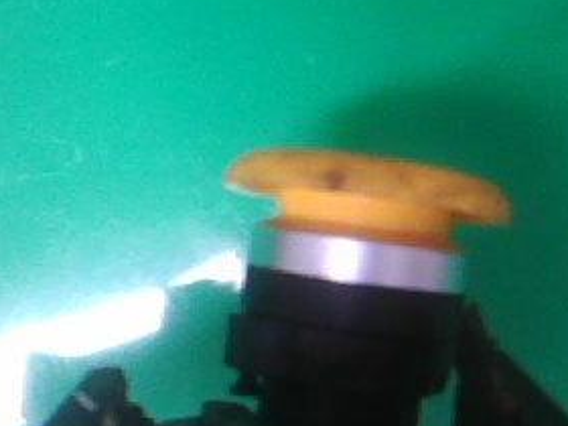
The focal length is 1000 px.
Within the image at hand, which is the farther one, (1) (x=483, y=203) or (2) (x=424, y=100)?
(2) (x=424, y=100)

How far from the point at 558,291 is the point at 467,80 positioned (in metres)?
0.04

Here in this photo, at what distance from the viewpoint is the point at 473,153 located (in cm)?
15.6

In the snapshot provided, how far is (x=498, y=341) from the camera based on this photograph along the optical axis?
15.5 centimetres

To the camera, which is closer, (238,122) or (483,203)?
(483,203)

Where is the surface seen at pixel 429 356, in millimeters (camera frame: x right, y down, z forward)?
(16, 15, 109)

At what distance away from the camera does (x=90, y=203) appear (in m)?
0.16

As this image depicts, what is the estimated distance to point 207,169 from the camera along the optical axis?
0.16m

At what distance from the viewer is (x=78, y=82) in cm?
15.6

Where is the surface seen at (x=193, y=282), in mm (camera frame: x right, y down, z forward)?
(-14, 11, 157)

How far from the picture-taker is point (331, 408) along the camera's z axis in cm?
10.6

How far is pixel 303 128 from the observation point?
156mm

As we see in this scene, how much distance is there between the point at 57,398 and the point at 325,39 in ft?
0.23

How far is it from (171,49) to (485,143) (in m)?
0.05

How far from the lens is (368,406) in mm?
107

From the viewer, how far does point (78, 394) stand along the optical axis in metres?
0.10

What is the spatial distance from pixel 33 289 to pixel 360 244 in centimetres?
7.1

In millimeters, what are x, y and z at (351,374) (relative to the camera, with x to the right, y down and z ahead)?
(7, 17, 106)

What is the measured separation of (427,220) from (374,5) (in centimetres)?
5.5

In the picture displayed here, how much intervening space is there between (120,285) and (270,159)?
5.4 cm
